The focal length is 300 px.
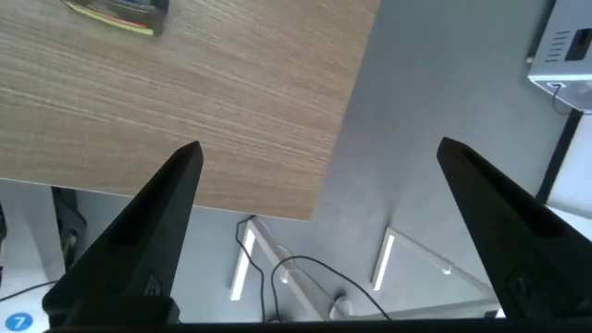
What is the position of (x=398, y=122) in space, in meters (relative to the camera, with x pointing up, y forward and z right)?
(0.176, 1.262, 0.427)

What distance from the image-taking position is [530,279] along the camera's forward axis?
0.243 ft

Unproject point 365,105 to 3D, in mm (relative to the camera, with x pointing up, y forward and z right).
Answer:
(229, 1179, 272)

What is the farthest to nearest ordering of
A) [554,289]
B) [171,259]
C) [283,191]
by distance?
[283,191]
[171,259]
[554,289]

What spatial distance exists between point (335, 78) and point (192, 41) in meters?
0.140

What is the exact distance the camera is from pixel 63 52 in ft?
0.688

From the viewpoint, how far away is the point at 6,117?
20.4 cm

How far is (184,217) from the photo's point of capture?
0.104m

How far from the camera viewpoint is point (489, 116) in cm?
149.5

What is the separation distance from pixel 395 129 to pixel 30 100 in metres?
1.222

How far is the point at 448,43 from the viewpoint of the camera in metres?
1.282

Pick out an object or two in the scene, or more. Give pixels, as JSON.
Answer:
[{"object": "dark bottle", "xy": [116, 14]}]

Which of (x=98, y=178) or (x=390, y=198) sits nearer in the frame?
(x=98, y=178)

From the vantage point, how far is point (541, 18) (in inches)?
59.13

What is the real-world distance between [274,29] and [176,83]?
0.324ft

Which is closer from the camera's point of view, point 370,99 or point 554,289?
point 554,289

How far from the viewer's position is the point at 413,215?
142.5 centimetres

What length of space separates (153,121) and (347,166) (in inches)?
40.13
